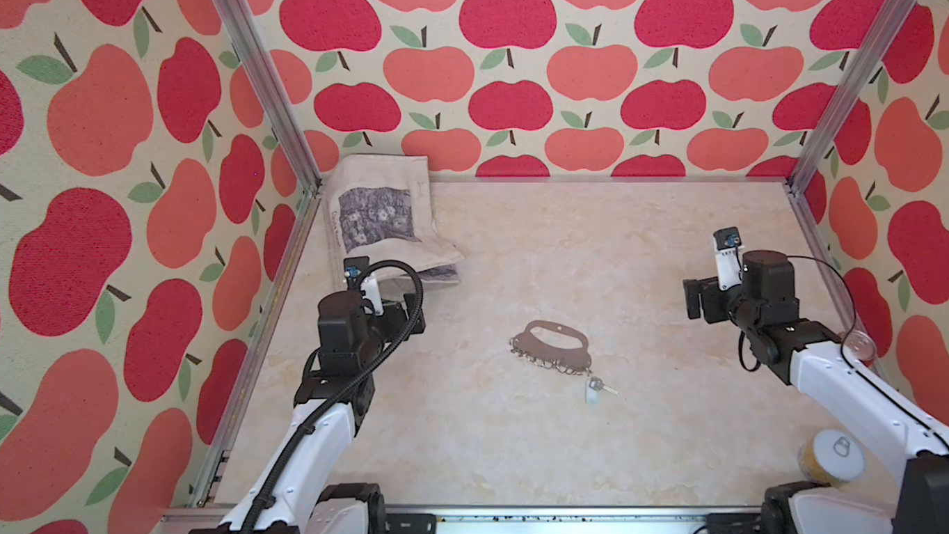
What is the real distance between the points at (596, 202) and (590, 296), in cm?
25.9
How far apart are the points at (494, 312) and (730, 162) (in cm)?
69.0
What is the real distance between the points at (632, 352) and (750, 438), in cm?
23.5
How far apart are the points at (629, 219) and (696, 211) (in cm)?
15.9
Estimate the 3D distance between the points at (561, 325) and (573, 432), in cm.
20.5
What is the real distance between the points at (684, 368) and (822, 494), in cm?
32.1
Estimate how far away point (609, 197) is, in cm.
122.2
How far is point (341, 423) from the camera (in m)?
0.575
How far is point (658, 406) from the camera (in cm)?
89.0
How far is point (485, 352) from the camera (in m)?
0.957
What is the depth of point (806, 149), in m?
1.197
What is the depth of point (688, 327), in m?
0.986
